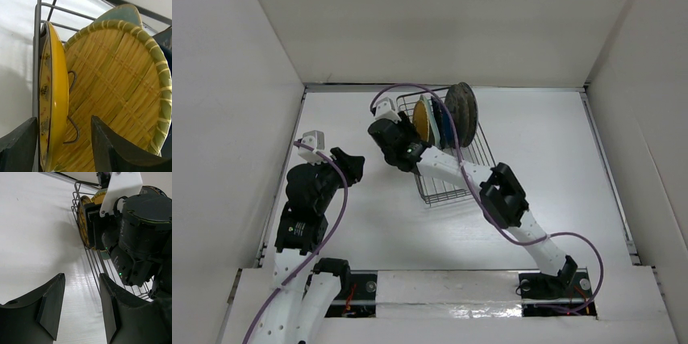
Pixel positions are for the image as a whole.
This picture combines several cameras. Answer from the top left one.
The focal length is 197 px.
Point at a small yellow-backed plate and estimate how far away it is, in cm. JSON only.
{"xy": [51, 99], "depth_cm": 12.8}
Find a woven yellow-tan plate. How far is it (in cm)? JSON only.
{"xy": [120, 84], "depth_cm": 18.5}
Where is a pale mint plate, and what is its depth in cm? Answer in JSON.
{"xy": [122, 12], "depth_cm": 20.6}
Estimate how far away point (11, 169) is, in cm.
8.5
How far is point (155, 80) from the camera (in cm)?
15.4
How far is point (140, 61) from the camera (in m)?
0.168
